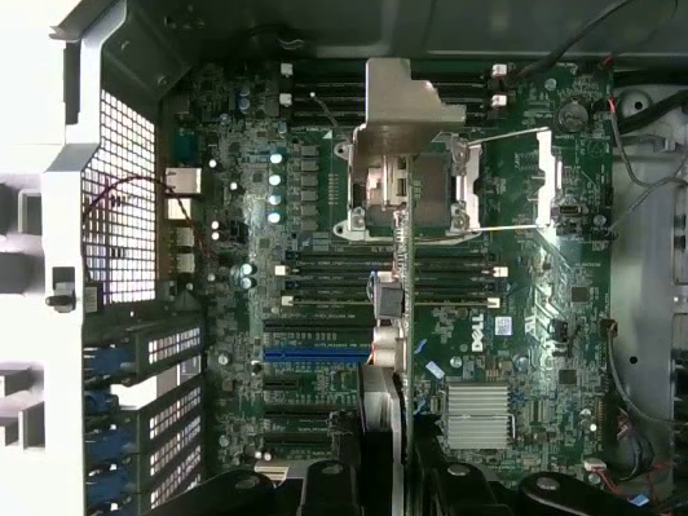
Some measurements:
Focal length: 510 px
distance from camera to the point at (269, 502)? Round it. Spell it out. ten centimetres
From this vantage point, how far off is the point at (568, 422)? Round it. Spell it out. thirty-five centimetres
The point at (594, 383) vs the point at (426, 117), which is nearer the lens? the point at (426, 117)
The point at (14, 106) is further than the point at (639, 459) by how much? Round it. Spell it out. five centimetres
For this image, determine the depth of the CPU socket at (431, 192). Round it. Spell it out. thirty-six centimetres
